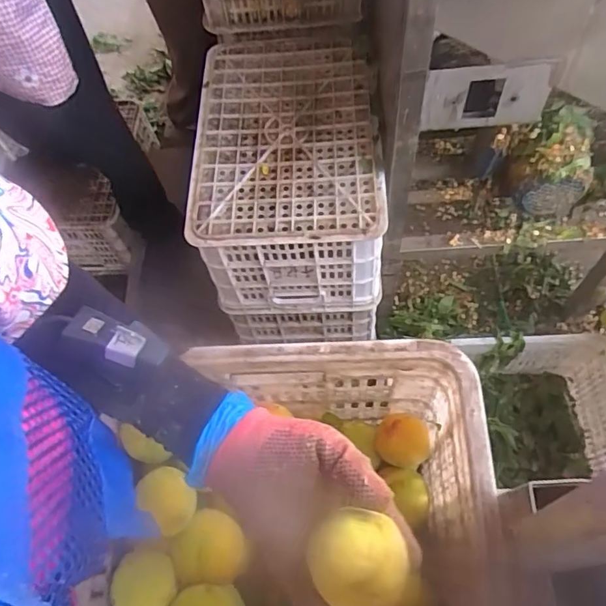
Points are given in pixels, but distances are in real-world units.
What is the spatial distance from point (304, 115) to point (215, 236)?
305mm

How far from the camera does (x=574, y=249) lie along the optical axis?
60.89 inches

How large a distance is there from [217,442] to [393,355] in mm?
172

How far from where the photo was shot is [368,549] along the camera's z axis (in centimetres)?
32.0

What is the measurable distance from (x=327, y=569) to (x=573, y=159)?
3.101 feet

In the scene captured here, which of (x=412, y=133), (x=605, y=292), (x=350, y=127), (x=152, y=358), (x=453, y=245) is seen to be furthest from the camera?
(x=605, y=292)

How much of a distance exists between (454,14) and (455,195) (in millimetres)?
524

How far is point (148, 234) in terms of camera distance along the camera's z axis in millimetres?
1494

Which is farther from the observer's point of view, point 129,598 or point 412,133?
point 412,133

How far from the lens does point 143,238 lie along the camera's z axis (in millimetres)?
1515

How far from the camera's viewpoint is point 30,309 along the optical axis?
1.134 ft

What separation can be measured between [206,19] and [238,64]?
0.123 meters

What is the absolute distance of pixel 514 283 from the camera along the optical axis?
1.529m

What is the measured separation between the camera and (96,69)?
3.320 feet

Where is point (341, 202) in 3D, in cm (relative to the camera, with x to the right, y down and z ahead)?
(6.6, -17.3, 87.0)

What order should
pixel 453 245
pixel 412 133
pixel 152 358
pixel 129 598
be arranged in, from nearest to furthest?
pixel 152 358, pixel 129 598, pixel 412 133, pixel 453 245

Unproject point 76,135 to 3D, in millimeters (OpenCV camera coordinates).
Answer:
(-527, -391, 1181)

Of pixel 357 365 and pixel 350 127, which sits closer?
pixel 357 365

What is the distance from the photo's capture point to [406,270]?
157.2 cm

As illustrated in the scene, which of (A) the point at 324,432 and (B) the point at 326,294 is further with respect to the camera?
(B) the point at 326,294

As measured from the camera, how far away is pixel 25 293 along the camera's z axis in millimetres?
332

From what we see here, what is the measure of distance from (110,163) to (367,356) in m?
1.054

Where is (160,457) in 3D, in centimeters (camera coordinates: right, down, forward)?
(-13.9, 15.1, 49.7)
